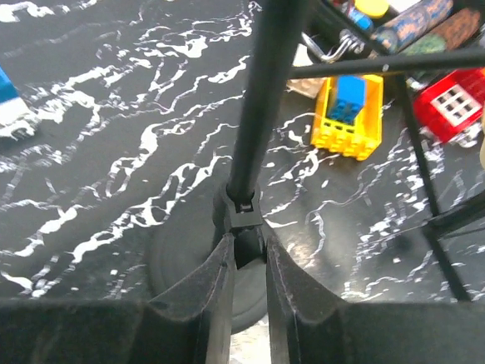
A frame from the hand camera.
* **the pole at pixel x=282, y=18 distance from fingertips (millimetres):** 100
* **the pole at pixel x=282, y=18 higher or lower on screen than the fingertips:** higher
